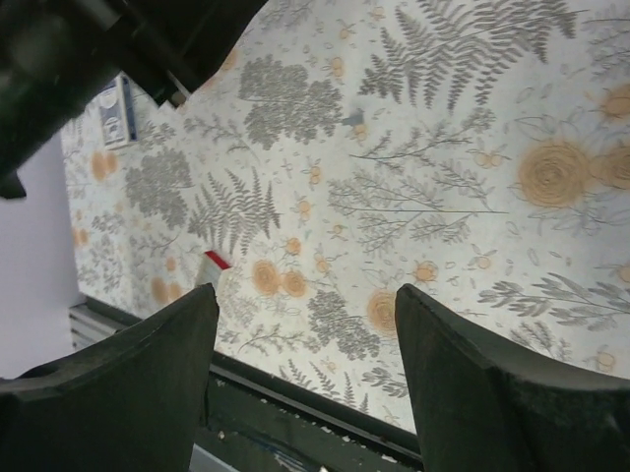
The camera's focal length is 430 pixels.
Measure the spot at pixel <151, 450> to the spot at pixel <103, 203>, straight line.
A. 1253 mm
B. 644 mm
B
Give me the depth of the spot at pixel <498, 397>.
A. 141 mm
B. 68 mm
B
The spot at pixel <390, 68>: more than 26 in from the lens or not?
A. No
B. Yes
A
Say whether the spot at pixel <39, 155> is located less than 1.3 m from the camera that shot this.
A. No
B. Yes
B
